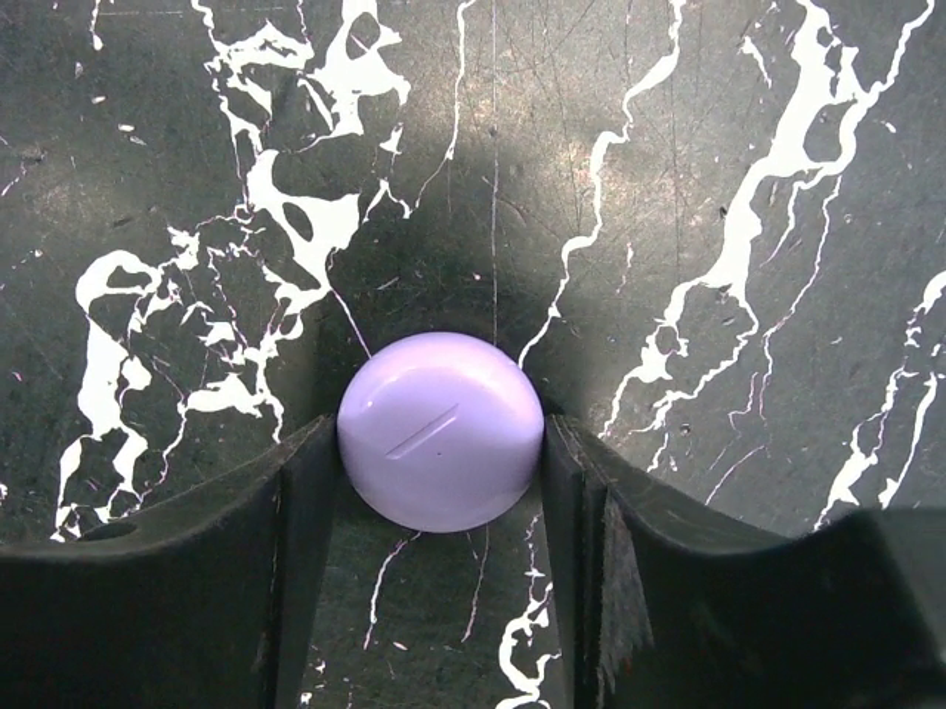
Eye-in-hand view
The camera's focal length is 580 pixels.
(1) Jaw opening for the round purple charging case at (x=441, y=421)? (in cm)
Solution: Roughly 4.6 cm.
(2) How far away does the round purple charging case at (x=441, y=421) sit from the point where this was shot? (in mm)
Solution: Roughly 130 mm.
